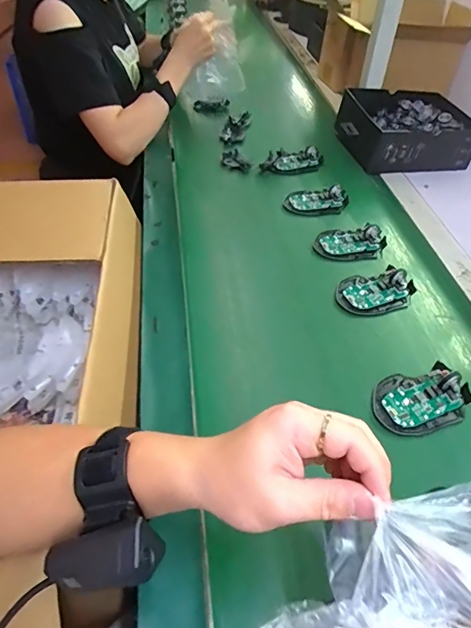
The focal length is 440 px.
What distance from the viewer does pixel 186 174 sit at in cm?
80.0

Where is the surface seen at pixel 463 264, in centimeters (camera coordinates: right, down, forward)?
(35.5, -7.7, 65.4)

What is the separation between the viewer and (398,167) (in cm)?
82.2

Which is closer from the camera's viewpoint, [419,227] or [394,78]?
[419,227]

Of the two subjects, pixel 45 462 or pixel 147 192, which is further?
pixel 147 192

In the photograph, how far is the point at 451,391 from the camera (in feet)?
1.563

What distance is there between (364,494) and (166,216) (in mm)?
539

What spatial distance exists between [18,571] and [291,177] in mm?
703

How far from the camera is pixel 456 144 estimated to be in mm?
812

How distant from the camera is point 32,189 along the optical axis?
63.3 cm

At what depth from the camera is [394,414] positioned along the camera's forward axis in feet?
1.513

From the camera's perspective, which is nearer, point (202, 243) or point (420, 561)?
point (420, 561)

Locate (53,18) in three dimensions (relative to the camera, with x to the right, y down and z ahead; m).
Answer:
(-0.300, -0.491, 0.739)

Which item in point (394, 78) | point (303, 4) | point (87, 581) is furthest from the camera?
point (303, 4)

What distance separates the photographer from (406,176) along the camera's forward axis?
2.694 ft

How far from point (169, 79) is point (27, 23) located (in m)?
0.246

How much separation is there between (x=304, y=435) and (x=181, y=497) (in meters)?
0.090

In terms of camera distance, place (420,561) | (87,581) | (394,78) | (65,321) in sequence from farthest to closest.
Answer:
(394,78) > (65,321) > (87,581) > (420,561)

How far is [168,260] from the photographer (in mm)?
630

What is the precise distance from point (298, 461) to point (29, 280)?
474 millimetres

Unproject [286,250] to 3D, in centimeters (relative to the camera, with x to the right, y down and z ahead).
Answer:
(7.8, -9.8, 66.2)

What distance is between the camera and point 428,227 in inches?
28.76

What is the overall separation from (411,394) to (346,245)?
0.872ft
